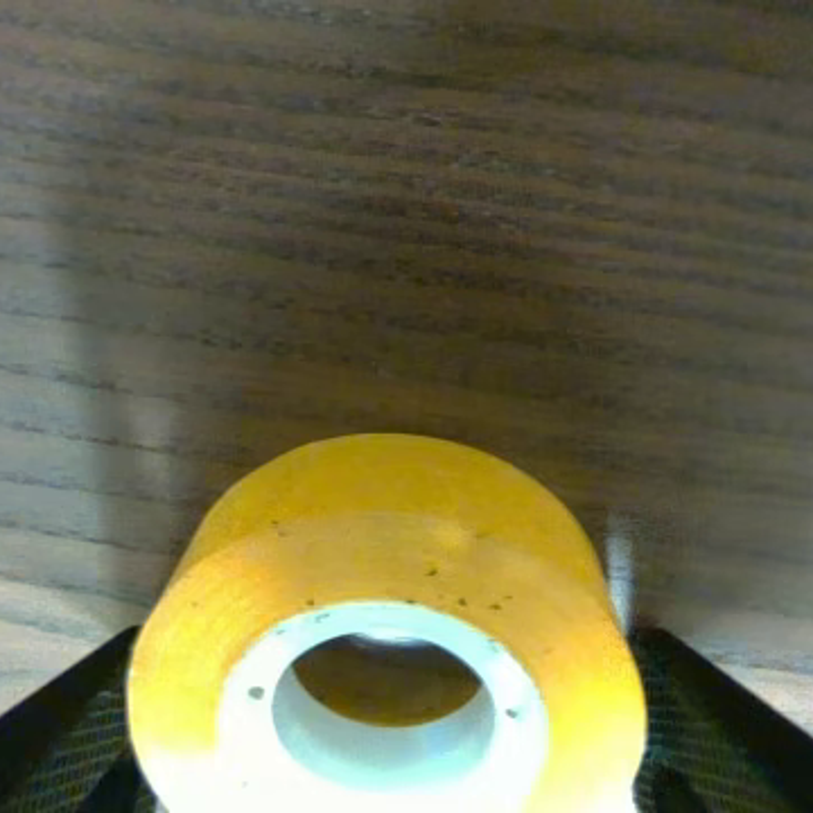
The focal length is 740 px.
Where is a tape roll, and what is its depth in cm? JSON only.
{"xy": [382, 667], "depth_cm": 9.5}
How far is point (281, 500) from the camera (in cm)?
7.5
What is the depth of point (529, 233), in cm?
7.5
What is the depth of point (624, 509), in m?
0.09
